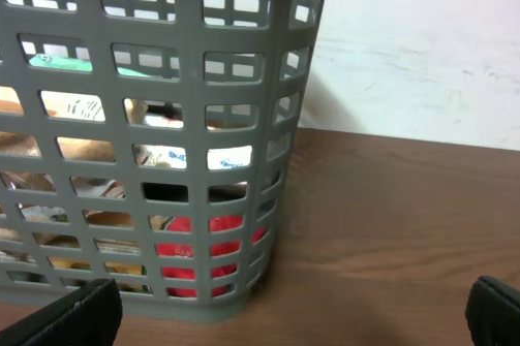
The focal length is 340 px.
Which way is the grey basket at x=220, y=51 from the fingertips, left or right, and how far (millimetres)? left 29
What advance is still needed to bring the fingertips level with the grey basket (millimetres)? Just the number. 70
